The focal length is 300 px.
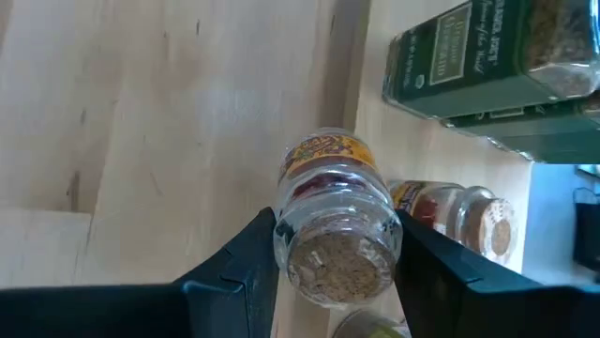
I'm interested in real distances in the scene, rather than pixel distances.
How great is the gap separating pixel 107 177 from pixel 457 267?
0.506ft

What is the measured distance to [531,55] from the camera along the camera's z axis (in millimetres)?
106

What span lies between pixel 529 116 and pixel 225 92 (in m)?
0.161

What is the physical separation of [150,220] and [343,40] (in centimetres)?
17.0

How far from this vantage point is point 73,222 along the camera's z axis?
0.462 ft

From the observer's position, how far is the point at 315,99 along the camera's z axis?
0.671ft

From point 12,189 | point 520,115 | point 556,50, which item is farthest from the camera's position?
point 520,115

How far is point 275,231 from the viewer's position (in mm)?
84

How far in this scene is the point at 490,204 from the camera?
128 millimetres

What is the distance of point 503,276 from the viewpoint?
0.199ft

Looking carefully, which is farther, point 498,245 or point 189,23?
point 189,23

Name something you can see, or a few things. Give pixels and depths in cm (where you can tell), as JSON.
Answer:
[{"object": "shelf", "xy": [440, 155], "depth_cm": 20.1}, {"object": "clear jar", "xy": [335, 230]}]

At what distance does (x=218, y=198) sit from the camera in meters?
0.174

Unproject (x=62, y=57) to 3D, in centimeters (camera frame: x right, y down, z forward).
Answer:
(-11.1, -5.1, 13.7)

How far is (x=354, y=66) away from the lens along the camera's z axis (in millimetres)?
171

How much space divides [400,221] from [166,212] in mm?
123

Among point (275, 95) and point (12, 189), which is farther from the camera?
point (275, 95)

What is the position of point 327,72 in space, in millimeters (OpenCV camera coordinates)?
(15, -67, 209)
